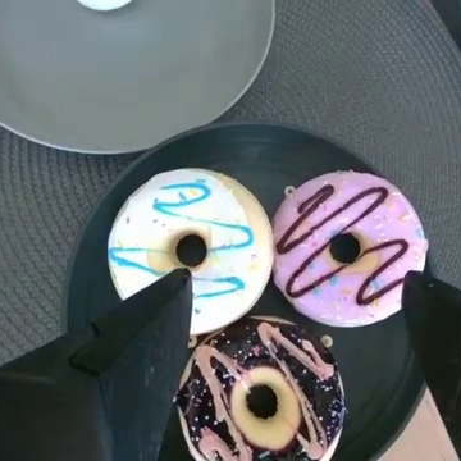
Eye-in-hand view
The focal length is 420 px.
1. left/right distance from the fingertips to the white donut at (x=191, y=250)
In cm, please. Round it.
5 cm to the left.
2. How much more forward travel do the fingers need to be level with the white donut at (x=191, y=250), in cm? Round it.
Around 10 cm forward.
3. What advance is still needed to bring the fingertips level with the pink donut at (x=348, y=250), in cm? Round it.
Around 11 cm to go.
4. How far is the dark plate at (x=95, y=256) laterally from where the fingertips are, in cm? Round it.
About 10 cm to the left.
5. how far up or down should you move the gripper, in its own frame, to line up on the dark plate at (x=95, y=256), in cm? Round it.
It's 3 cm down.
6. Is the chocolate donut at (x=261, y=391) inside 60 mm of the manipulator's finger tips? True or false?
false
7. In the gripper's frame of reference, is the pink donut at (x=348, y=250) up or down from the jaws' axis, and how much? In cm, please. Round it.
It's 3 cm down in the gripper's frame.
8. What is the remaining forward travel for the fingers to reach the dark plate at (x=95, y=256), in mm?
101 mm more.
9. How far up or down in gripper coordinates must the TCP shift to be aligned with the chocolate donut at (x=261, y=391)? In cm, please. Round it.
Move 9 cm down.
